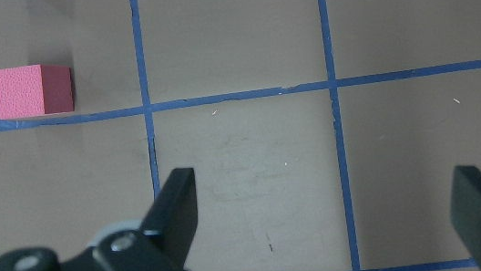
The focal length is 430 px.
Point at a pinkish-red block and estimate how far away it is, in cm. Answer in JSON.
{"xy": [28, 90], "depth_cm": 49.9}
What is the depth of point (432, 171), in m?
0.521
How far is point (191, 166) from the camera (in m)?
0.543
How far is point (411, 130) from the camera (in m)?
0.523
